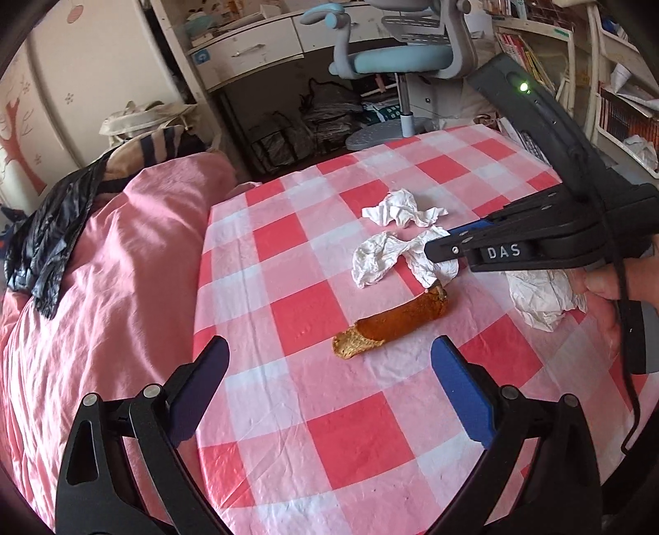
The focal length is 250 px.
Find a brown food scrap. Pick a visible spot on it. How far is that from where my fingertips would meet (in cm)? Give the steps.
Where the fingertips would meet: pixel (327, 333), depth ≈ 13.1 cm
Brown food scrap: pixel (395, 323), depth ≈ 17.5 cm
Forward = object depth - fingertip depth = 17.5 - 13.1 = 4.4 cm
Right of the fingertips ≈ 4.9 cm
Down from the fingertips ≈ 0.5 cm
Distance = √(forward² + right² + down²) = √(4.4² + 4.9² + 0.5²) = 6.6 cm
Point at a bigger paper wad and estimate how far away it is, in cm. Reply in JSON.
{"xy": [540, 296], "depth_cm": 16.1}
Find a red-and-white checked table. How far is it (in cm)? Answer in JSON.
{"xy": [329, 432], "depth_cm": 14.5}
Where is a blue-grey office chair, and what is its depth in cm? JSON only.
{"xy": [395, 58], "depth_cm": 50.4}
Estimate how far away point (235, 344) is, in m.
0.205
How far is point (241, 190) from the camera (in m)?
0.448
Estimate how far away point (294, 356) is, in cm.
18.8
